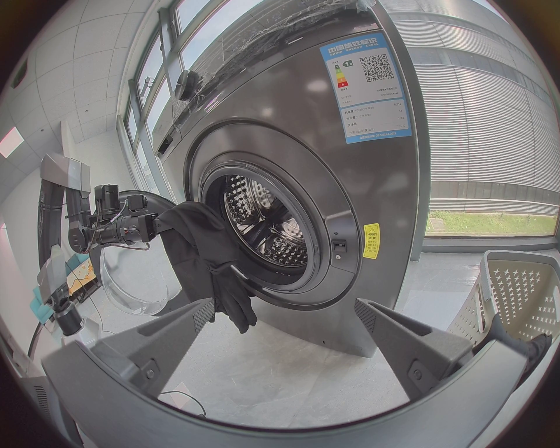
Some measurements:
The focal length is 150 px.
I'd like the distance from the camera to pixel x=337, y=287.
25.6 centimeters.
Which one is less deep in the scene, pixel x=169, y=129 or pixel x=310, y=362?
Pixel x=169, y=129.
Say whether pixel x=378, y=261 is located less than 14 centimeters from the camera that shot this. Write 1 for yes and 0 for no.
0
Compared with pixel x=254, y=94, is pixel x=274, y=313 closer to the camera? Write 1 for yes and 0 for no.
0
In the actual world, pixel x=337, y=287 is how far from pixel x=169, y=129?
48.6 centimeters.
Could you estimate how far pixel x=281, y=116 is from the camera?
15.6 centimeters.
